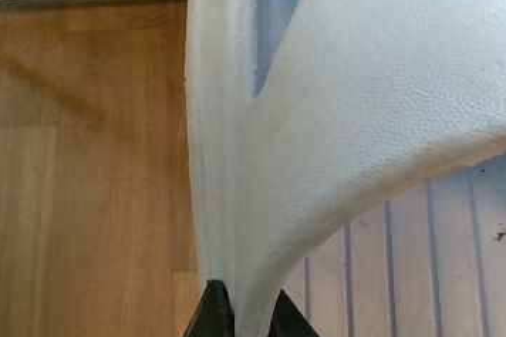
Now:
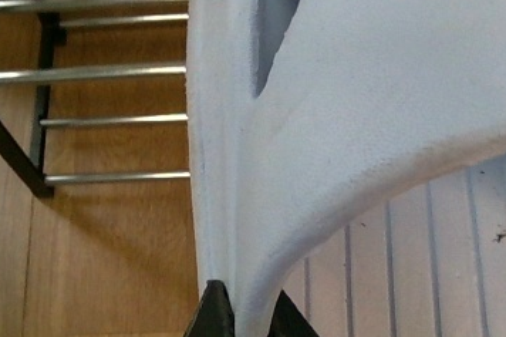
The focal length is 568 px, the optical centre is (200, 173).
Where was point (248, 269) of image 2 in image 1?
moved
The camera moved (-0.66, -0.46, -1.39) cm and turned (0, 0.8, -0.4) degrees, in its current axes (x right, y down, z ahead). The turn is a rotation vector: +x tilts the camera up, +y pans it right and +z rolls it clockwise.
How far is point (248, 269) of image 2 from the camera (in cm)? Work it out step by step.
Same point in image 1: it moved, so can't triangulate
Depth ≈ 8.2 cm
